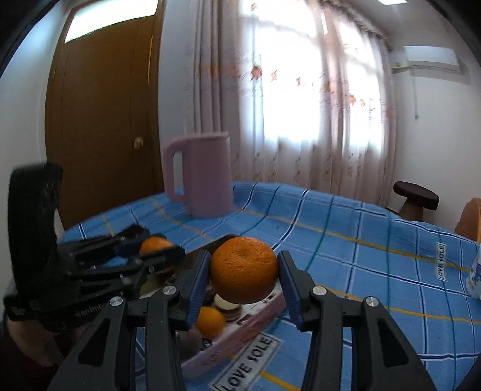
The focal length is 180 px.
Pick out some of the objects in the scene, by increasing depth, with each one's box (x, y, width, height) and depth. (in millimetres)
1. pink box: [182, 282, 104, 98]; 162 mm
2. pink electric kettle: [162, 132, 71, 85]; 457 mm
3. floral curtain: [184, 0, 212, 205]; 1087 mm

